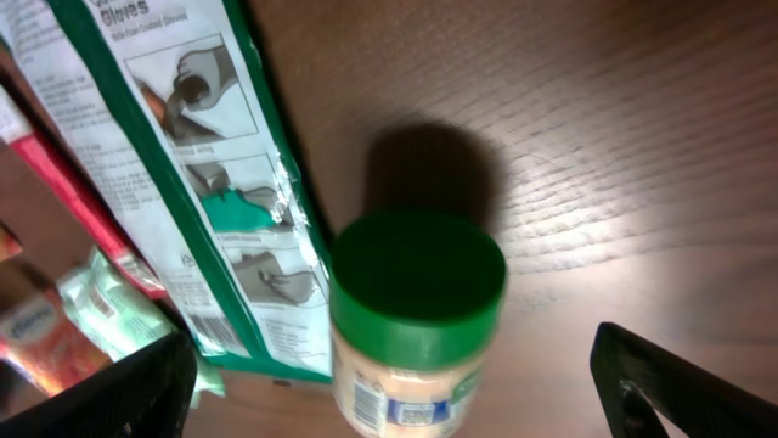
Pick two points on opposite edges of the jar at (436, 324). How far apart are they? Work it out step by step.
True span: about 5.5 cm
Endpoints: (333, 324), (496, 324)
Span in the image = 496 - 333 = 163 px
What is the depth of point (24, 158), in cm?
22.0
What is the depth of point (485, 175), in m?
0.158
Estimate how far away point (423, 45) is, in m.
0.137
